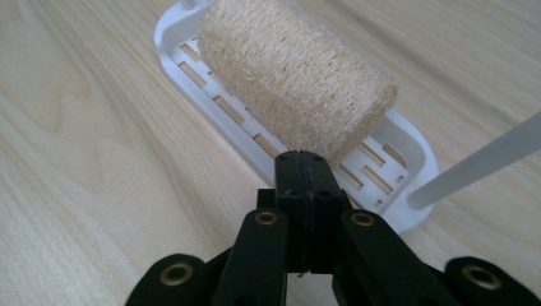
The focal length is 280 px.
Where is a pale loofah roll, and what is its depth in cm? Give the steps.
Position in the image: (310, 86)
Edge pixels: (252, 112), (324, 28)
Size in pixels = sqrt((324 - 252)^2 + (112 - 28)^2) = 111 px
Real size ≈ 4.8 cm
Distance = focal length * real size / size in pixels = 280 * 4.8 / 111 = 12.1 cm
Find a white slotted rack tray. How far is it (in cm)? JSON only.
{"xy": [389, 166], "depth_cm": 13.7}
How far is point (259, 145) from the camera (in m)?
0.135
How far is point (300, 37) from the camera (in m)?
0.113
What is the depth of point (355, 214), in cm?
7.1
